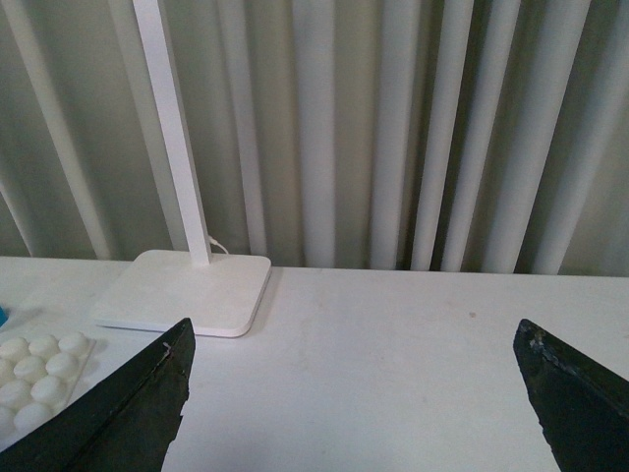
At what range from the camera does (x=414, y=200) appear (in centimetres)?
57.5

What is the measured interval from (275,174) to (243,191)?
0.189ft

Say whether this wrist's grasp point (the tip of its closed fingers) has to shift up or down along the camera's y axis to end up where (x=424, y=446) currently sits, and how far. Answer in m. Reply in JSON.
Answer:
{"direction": "down", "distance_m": 0.160}

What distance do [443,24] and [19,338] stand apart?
23.08 inches

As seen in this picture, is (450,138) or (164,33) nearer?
(164,33)

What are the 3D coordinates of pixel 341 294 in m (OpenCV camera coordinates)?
(0.036, 0.073, 0.533)

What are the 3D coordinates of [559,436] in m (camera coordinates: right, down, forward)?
(0.053, 0.042, 0.084)

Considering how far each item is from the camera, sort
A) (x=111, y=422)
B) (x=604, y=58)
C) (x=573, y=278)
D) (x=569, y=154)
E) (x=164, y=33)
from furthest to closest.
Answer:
(x=573, y=278)
(x=569, y=154)
(x=604, y=58)
(x=164, y=33)
(x=111, y=422)

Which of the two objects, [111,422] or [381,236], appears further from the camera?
[381,236]

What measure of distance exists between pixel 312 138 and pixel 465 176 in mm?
211

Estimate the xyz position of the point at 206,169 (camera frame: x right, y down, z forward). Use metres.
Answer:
(-0.162, -0.107, 0.586)

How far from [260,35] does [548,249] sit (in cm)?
49.2

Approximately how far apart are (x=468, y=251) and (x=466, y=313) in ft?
0.465

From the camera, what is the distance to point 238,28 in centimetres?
46.9

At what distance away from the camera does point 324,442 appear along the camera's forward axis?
0.350m

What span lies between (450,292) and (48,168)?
623mm

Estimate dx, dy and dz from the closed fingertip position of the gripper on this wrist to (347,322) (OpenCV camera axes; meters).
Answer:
(0.032, 0.078, 0.384)

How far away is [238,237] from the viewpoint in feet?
2.096

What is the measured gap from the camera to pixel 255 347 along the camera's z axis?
1.470ft

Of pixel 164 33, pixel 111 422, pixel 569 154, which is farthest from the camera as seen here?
pixel 569 154

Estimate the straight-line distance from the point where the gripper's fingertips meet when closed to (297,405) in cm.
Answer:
31.6

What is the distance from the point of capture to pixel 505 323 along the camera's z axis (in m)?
0.481

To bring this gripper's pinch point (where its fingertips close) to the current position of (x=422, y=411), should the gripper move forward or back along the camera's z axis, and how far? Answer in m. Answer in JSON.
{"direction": "forward", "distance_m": 0.274}

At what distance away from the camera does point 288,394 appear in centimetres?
39.3

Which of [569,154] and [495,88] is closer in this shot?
[495,88]

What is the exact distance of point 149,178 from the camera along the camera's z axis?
598 mm

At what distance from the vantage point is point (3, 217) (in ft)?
2.009
